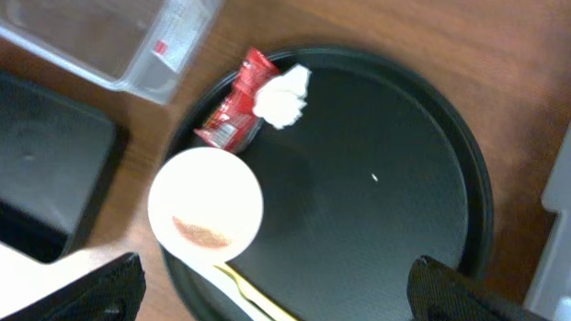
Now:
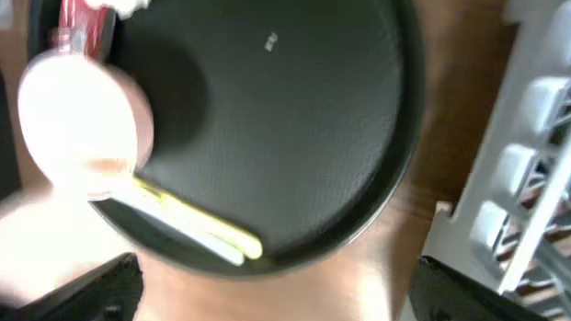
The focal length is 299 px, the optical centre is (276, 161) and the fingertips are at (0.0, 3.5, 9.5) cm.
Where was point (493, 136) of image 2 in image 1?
[545, 288]
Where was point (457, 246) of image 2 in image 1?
out of view
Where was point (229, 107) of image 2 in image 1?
[326, 215]
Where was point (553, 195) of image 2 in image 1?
out of view
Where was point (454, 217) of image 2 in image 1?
out of view
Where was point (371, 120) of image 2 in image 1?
[442, 250]
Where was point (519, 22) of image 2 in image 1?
[558, 213]
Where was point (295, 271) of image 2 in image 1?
out of view
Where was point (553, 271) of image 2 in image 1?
out of view
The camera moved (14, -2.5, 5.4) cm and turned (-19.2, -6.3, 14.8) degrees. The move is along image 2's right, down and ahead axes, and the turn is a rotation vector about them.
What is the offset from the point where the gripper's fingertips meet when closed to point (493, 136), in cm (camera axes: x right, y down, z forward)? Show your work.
Match in image 1: (545, 288)
Lens distortion: small
With the camera's turn undone = (545, 288) rotated by (19.2, 6.3, -14.8) degrees = (609, 110)
Parallax in x = 609 − 493 = 116 px
Pixels from centre = 609 − 276 = 333 px
Depth = (focal length × move right − pixels from centre × move ahead) ÷ parallax = (299 × 14 − 333 × 5.4) ÷ 116 = (4186 − 1798.2) ÷ 116 = 2387.8 ÷ 116 = 20.6 cm
Right of the camera ≈ 15.1 cm
Down from the camera ≈ -1.7 cm
Offset = (right, down, depth) − fingertips = (15.1, -1.7, 20.6) − (0.0, 3.5, 9.5) = (15.1, -5.2, 11.1) cm
Between the fingers? no
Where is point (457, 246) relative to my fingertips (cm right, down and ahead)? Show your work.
Match in image 1: out of view, so can't triangulate
Depth by eye ≈ 21.9 cm
Right of the camera ≈ 13.4 cm
Down from the camera ≈ 6.4 cm
Offset = (right, down, depth) − fingertips = (13.4, 6.4, 21.9) − (0.0, 3.5, 9.5) = (13.4, 2.9, 12.4) cm
Between the fingers? no
